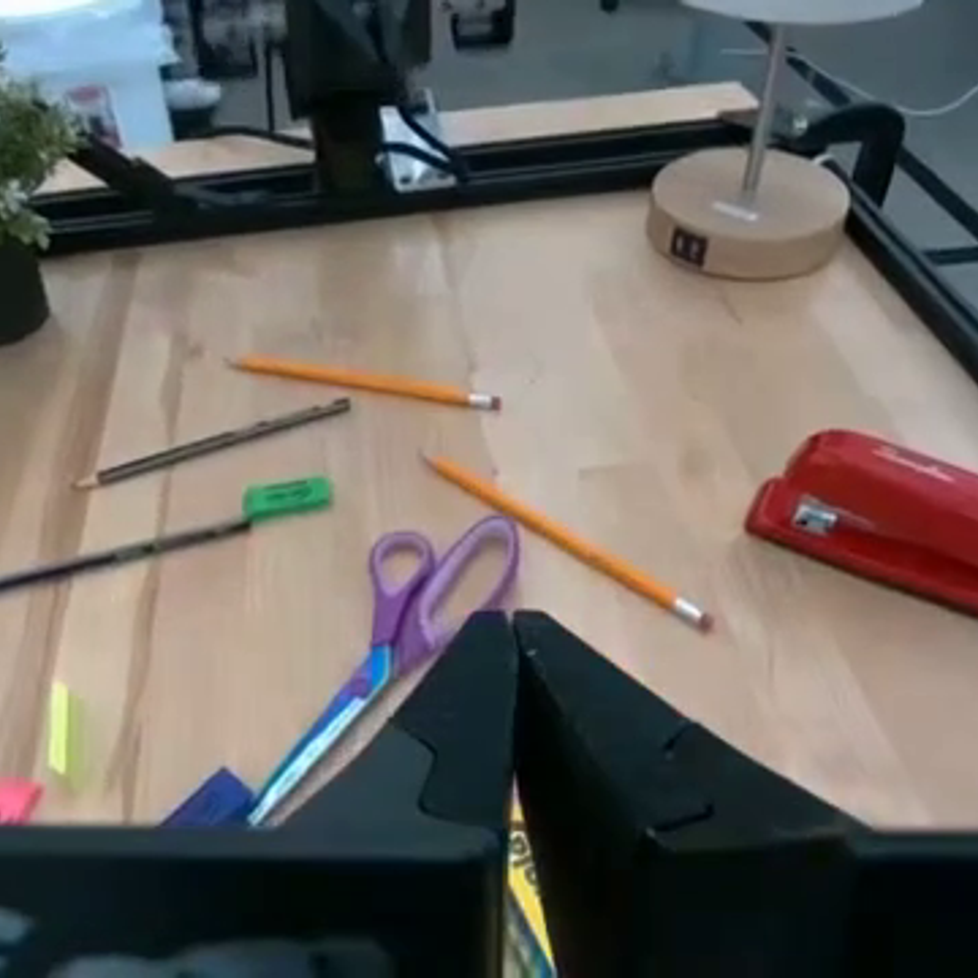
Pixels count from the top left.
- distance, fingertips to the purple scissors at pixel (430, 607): 33.4 centimetres.
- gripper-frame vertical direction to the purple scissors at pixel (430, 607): Down.
